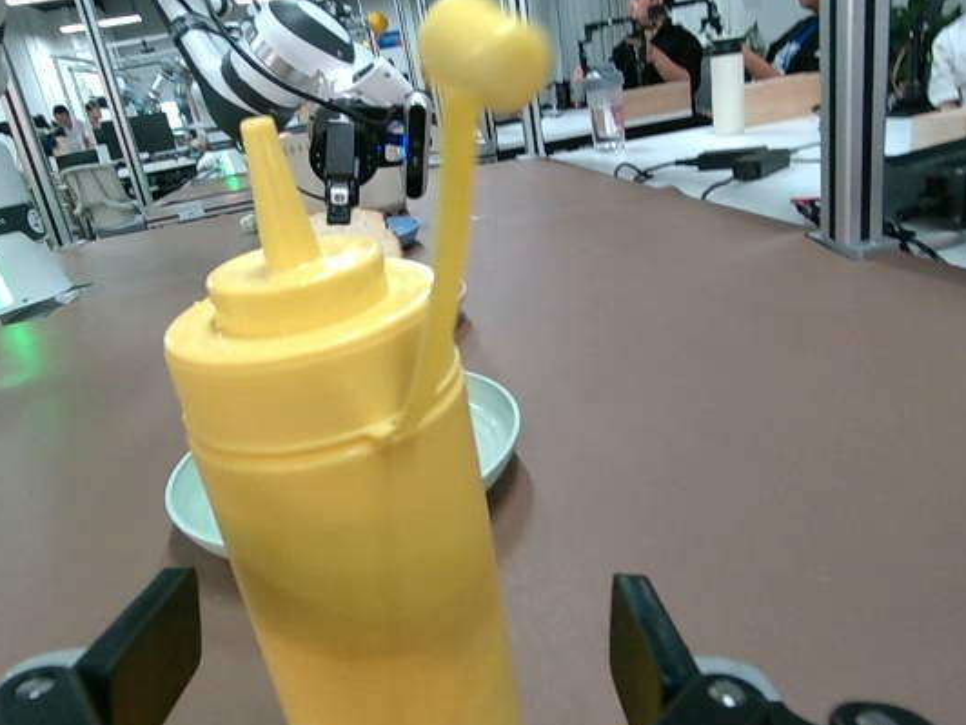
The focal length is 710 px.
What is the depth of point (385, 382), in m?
0.132
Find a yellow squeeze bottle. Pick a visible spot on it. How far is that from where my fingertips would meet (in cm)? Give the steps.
Where the fingertips would meet: at (412, 589), depth ≈ 16.4 cm
Yellow squeeze bottle: at (318, 377), depth ≈ 12.6 cm
Ahead = object depth - fingertip depth = 12.6 - 16.4 = -3.8 cm
Right of the fingertips ≈ -1.4 cm
Down from the fingertips ≈ -5.2 cm
Straight-line distance = √(ahead² + right² + down²) = √((-3.8)² + (-1.4)² + (-5.2)²) = 6.6 cm
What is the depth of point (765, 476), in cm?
34.2
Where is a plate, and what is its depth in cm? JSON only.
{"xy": [496, 417], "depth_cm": 41.6}
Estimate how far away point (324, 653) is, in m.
0.150
